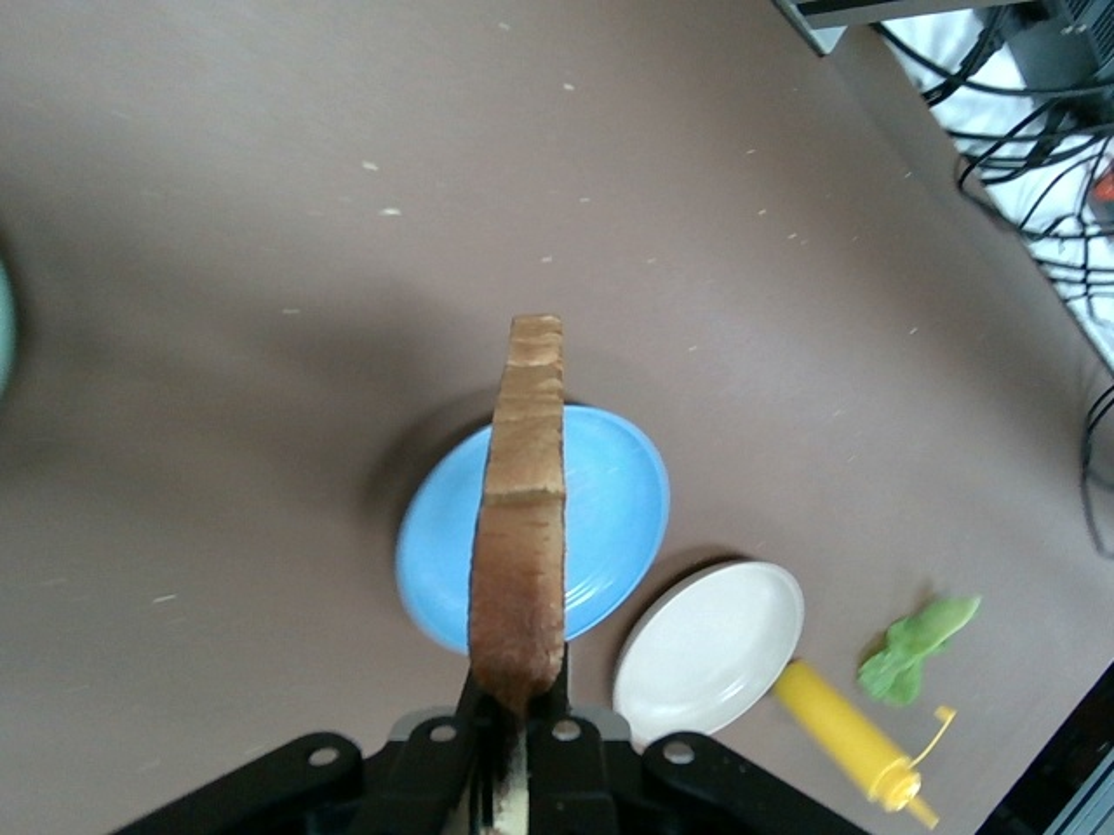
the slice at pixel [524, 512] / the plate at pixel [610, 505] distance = 0.38 metres.
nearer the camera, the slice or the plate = The slice.
